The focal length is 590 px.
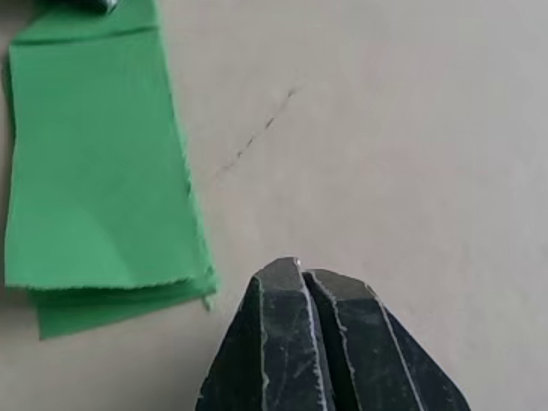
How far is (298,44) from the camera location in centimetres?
14.7

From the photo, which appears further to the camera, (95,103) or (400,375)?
(95,103)

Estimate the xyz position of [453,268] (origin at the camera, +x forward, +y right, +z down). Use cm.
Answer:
(11.6, 3.5, 1.2)

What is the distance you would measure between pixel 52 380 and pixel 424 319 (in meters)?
0.068

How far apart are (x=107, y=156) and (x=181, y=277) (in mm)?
34

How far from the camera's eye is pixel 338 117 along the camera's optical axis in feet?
0.445

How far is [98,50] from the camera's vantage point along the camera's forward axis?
14.5 cm

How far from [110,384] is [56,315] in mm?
18

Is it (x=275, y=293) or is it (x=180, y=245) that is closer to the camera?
(x=275, y=293)

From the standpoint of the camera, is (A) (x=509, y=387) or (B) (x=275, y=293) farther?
(A) (x=509, y=387)

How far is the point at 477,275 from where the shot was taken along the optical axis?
0.116 metres

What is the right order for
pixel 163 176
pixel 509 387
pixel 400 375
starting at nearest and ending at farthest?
pixel 400 375, pixel 509 387, pixel 163 176

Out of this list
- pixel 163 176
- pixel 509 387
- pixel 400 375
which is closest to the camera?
pixel 400 375

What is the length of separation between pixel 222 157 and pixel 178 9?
0.048 metres

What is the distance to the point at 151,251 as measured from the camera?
0.116 metres

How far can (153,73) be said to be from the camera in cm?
14.1

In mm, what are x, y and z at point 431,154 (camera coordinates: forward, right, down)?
(131, 35, -11)

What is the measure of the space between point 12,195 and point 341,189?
68 millimetres

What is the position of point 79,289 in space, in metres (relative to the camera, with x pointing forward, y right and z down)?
(0.112, -0.037, 0.016)

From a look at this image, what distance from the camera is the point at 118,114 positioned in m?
0.135

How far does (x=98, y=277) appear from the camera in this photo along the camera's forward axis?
0.364 feet

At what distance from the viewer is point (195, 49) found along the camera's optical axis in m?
0.144

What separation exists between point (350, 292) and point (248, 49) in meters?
0.082
